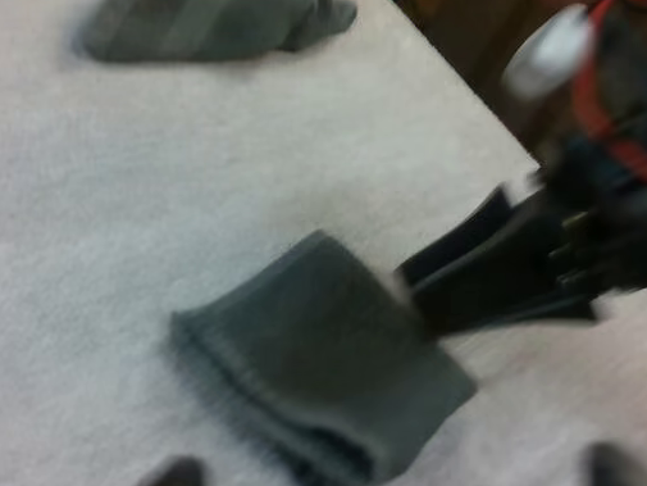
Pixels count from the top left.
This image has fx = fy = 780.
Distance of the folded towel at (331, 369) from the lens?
17.3 inches from the camera.

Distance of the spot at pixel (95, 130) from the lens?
19.1 inches from the camera.

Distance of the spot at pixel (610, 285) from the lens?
12.8 inches from the camera.

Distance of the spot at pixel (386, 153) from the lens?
23.7 inches from the camera.

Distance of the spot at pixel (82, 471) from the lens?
14.1 inches from the camera.

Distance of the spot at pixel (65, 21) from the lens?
21.0 inches from the camera.

